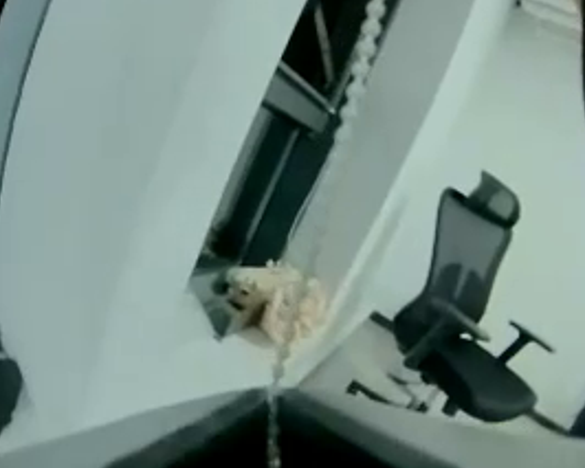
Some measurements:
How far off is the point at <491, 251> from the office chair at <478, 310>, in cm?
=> 24 centimeters.
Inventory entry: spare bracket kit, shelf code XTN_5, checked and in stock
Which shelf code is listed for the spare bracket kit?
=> The spare bracket kit's shelf code is XTN_5.
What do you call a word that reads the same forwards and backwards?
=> A palindrome
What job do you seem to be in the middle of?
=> Possibly handling a beaded strand
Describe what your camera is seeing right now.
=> A tilted view of a white room shows a black office chair on the right, a dark window-like opening, a pale bumpy object near its lower end, and a beaded strand running down the middle.
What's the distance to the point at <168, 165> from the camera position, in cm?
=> 22 centimeters.
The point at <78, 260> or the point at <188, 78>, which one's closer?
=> The point at <188, 78>.
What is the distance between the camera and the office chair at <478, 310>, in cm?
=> 125 centimeters.
